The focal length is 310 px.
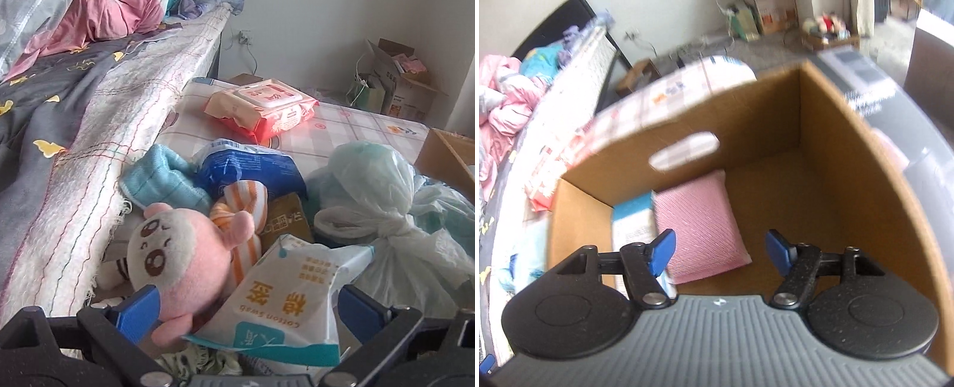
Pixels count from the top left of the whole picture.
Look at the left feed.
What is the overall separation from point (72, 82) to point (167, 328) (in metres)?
0.573

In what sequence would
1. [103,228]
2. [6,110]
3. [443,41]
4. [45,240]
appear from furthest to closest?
[443,41] > [6,110] > [103,228] > [45,240]

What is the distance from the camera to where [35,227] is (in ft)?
0.756

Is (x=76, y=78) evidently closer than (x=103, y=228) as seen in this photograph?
No

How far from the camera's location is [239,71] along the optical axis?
78.41 inches

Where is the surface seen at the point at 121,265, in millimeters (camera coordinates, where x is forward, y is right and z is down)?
(273, -110, 66)

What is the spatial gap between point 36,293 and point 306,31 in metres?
2.029

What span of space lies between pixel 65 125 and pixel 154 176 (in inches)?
8.84

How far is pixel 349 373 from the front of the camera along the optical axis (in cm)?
5.9

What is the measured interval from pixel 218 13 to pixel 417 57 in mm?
1264

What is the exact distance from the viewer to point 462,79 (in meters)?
1.308

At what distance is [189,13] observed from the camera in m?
1.202

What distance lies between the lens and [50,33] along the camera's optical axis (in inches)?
26.48

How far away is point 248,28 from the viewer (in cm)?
179.9

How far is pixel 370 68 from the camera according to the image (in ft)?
6.049

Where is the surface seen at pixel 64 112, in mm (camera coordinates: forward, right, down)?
(462, -295, -142)

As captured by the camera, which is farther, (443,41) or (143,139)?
(443,41)
